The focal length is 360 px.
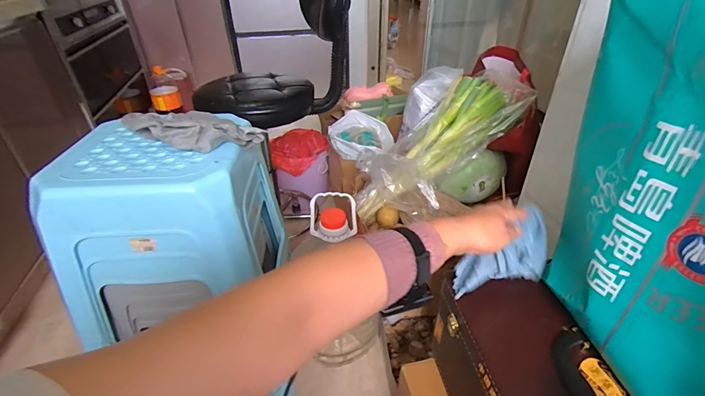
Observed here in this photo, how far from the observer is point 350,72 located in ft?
7.765

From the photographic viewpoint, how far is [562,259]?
0.490 metres

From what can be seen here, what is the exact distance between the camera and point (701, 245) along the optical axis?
0.312 metres

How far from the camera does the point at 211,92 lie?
3.273 feet

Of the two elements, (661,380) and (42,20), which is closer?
(661,380)

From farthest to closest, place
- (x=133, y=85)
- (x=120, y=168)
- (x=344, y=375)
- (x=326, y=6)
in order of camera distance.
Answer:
(x=133, y=85) > (x=344, y=375) > (x=326, y=6) > (x=120, y=168)

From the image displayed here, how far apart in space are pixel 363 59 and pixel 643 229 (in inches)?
87.53

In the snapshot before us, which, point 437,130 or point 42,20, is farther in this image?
point 42,20

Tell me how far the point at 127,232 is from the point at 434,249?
1.456ft

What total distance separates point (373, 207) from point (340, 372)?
1.441 feet

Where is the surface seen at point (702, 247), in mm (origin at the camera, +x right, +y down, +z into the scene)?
(305, 43, 311)

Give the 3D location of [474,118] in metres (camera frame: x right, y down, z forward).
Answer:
(0.295, -0.191, 0.863)

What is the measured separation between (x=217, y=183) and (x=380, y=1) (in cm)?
206.3

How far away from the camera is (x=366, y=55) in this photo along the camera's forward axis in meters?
2.309

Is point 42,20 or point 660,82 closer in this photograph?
point 660,82

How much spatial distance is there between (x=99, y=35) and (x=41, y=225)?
5.154ft

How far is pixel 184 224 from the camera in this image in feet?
1.744

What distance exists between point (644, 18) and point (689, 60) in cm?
5.8

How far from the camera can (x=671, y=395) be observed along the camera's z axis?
1.143 feet

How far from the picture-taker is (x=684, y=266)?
1.077 feet

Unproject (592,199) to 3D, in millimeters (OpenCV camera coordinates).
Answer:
(276, 2, 411)

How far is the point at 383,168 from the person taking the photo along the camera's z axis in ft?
3.035

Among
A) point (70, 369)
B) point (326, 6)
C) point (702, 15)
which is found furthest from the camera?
point (326, 6)
